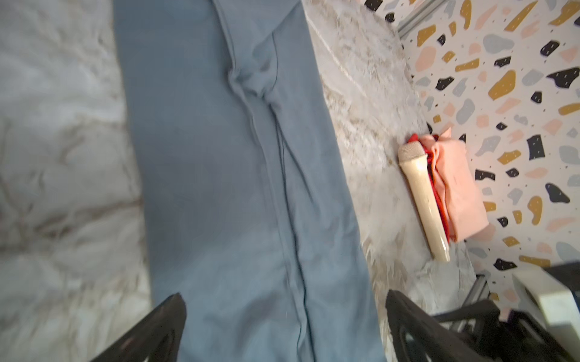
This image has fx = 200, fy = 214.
Should a planner that only sees the left half of the picture be able to grasp the cream toy microphone located at (411, 152)?
=> no
Which side edge of the frame is the cream toy microphone located at (411, 152) farthest from: left or right?
=> left
